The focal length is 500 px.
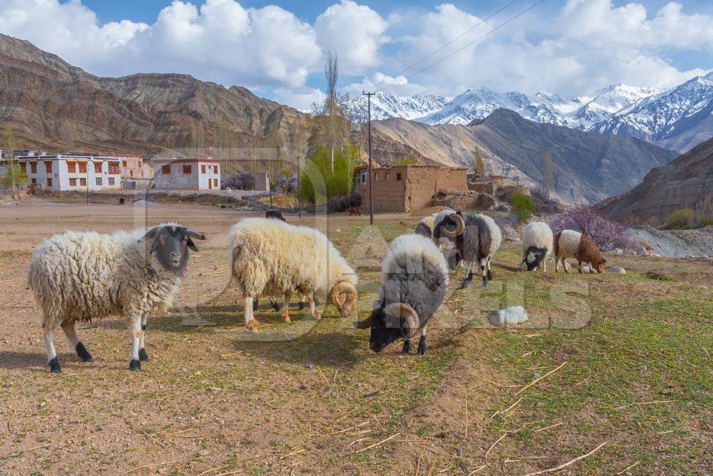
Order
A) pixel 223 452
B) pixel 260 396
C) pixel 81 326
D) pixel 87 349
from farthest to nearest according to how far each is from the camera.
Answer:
pixel 81 326
pixel 87 349
pixel 260 396
pixel 223 452

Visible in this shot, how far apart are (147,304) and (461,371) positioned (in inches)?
158

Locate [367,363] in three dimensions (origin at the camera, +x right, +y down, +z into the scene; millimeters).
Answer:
(154, 1677, 6707)

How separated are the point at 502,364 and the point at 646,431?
191cm

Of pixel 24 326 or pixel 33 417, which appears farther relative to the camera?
pixel 24 326

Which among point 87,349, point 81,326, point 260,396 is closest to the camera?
point 260,396

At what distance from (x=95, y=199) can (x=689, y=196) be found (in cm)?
6225

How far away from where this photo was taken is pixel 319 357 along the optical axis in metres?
6.89

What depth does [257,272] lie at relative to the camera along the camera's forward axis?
7879 millimetres

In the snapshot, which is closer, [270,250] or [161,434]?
[161,434]

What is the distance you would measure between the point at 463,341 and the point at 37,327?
6412 millimetres

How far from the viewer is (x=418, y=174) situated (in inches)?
1734

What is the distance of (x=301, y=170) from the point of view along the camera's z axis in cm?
5906

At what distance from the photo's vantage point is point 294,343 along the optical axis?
7.41 metres

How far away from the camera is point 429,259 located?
295 inches

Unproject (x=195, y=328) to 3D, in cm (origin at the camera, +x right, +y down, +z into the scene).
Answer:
(-259, 146, 806)

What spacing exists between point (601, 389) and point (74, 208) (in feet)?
150

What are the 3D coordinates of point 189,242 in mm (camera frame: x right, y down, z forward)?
(-2284, 57, 6836)

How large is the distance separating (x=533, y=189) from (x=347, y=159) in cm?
2237

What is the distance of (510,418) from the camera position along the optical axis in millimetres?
5285

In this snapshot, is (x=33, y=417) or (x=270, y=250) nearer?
(x=33, y=417)

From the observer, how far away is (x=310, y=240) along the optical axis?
8.65 meters

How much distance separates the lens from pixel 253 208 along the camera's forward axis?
155ft
